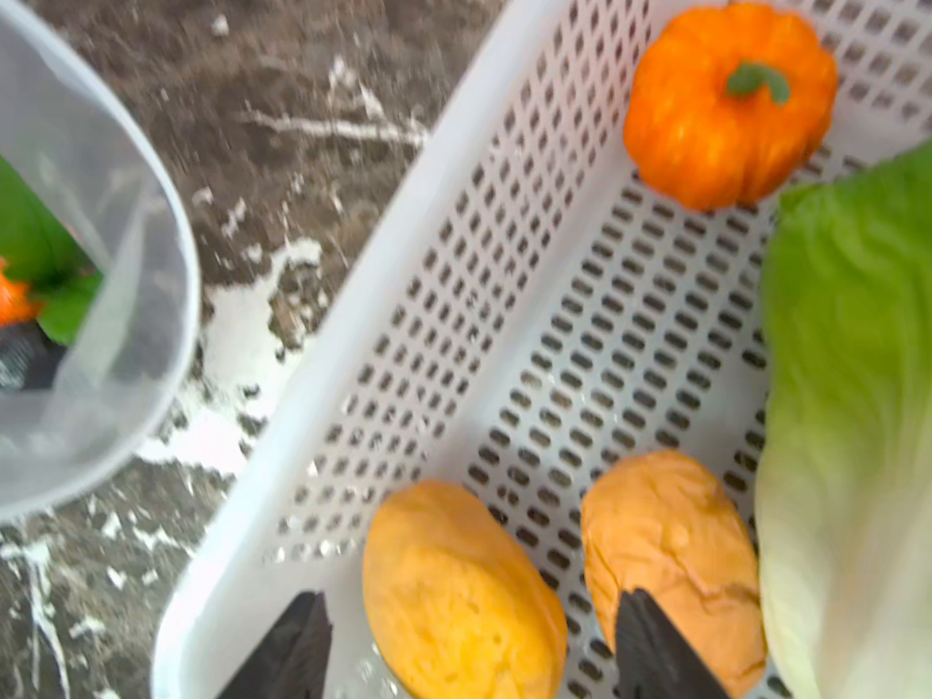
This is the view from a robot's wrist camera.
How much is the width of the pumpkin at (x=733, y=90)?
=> 2.9 inches.
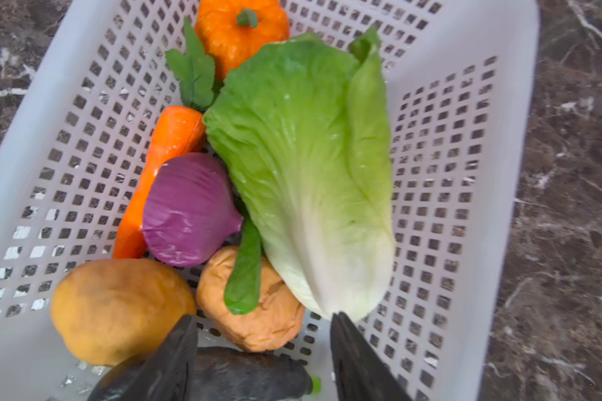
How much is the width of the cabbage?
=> 3.8 inches.
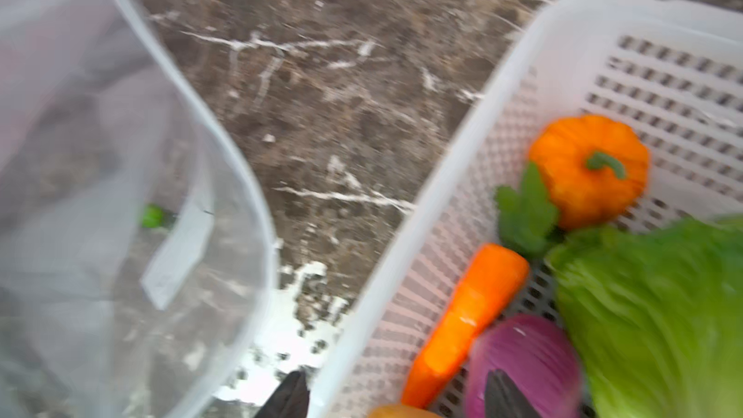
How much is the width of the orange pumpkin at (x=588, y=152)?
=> 2.5 inches.
